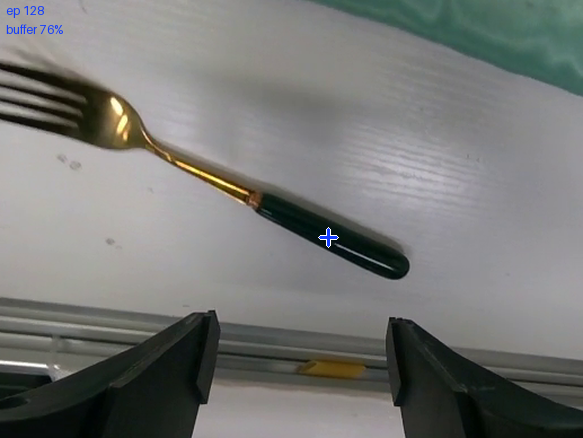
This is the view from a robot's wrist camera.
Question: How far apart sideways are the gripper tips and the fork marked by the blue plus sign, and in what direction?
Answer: right: 1.1 cm

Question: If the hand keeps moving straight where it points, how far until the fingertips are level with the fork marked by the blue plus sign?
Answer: ~6.1 cm

